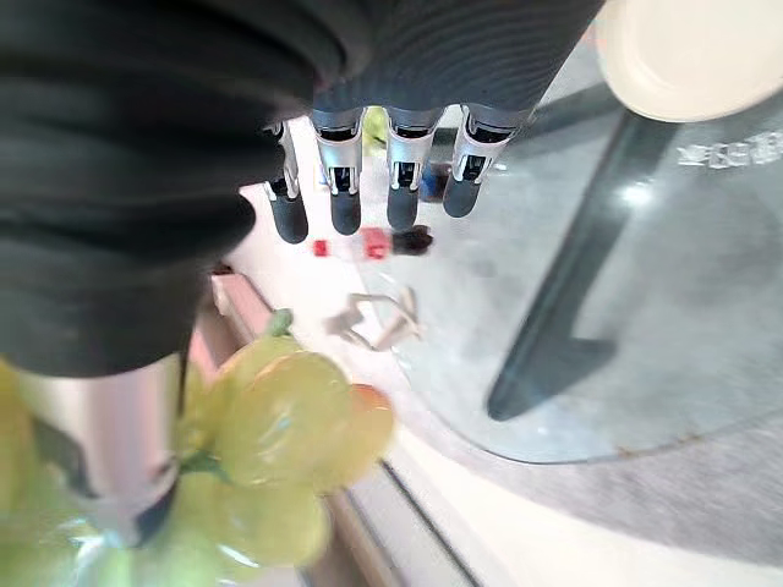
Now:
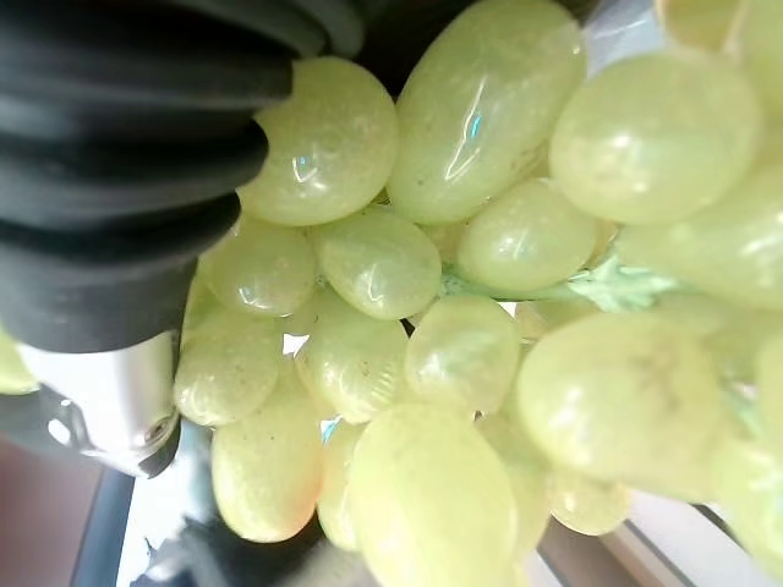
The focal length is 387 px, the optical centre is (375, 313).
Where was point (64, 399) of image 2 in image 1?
moved
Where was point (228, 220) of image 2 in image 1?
on the gripper
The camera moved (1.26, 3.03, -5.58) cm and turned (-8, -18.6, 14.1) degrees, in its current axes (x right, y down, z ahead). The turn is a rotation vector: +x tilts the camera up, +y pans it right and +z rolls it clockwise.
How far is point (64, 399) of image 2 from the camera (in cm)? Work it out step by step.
Same point in image 1: it moved, so can't triangulate
Depth ≈ 6.8 cm
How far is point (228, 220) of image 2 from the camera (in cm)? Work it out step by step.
Same point in image 1: it moves with the camera, so can't triangulate
Depth ≈ 6.5 cm
